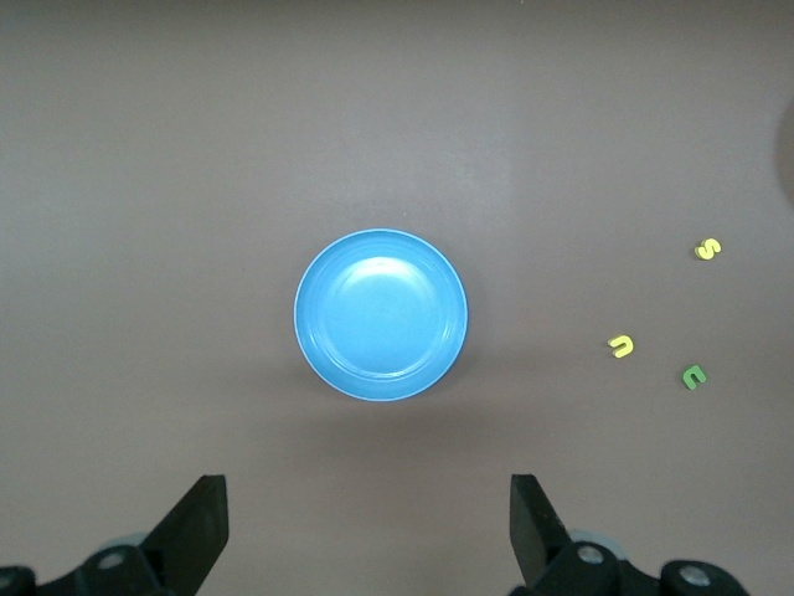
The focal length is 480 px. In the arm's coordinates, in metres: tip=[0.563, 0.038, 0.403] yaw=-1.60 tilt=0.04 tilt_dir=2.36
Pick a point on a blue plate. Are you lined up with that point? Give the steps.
Blue plate: pixel (381, 313)
Spot straight below the gripper: (401, 316)
Offset right in the image ≈ -0.024 m
Offset up in the image ≈ 0.003 m
Image right, in the arm's axes = (cos(yaw), sin(yaw)) = (cos(-1.60), sin(-1.60)) = (-0.029, -1.000)
Image up, in the arm's axes = (-sin(yaw), cos(yaw)) = (1.000, -0.029)
Move = offset right · image right + offset up · image up = -0.024 · (-0.029, -1.000) + 0.003 · (1.000, -0.029) = (0.004, 0.024) m
New position = tip + move = (0.563, 0.038) + (0.004, 0.024) = (0.567, 0.062) m
Distance to move = √(0.004² + 0.024²) = 0.024 m
Lined up (within 0.02 m)? 0.024 ≥ 0.02, so no
